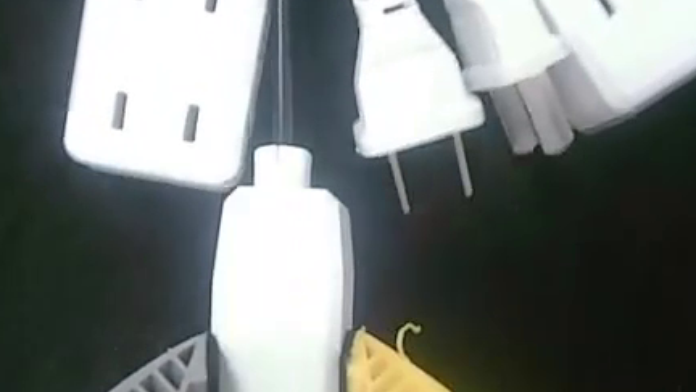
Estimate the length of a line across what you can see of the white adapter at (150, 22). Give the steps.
Real size ≈ 3.2 cm
Endpoints: (84, 12), (263, 40)
Size in pixels = √((263 - 84)² + (40 - 12)²) = 181 px
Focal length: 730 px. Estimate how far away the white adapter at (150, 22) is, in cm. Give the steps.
Depth = focal length · real size / size in pixels = 730 · 3.2 / 181 = 12.9 cm
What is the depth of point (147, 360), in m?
0.15
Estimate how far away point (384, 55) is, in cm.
13.3
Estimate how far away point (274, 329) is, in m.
0.13
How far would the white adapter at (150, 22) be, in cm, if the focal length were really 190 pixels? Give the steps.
Depth = focal length · real size / size in pixels = 190 · 3.2 / 181 = 3.4 cm
